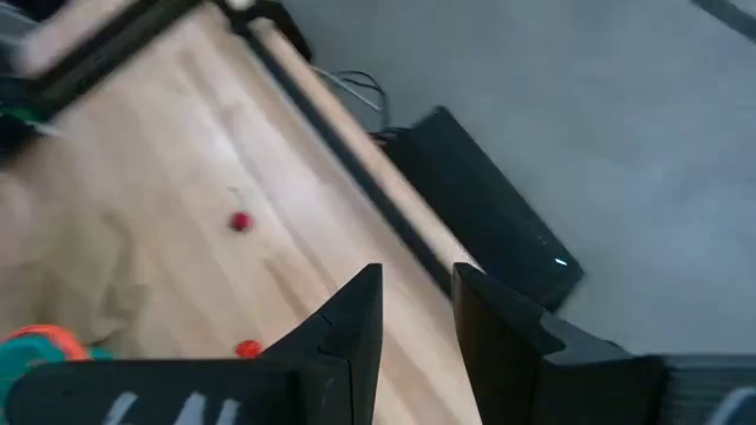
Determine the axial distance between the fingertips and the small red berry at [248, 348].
9.3 in forward.
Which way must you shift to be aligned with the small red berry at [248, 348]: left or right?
For the small red berry at [248, 348], it's left.
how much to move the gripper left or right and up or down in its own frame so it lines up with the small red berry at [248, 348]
Go 6.2 in left and 8.9 in down.
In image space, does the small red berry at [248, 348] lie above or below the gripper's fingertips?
The small red berry at [248, 348] appears below the gripper's fingertips in the image.
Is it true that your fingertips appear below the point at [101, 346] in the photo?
No.
